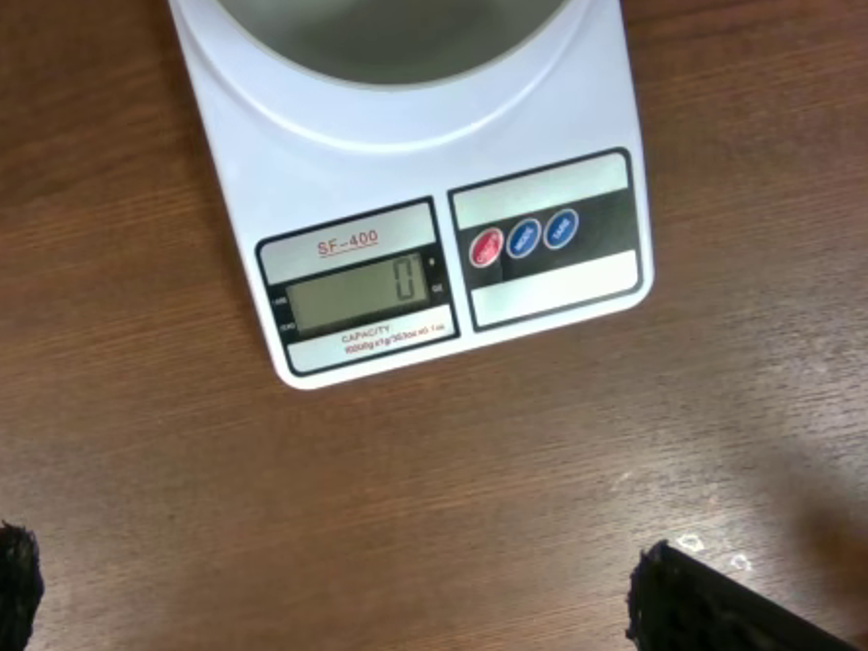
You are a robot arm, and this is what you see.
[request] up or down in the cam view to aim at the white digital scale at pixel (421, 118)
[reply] Up
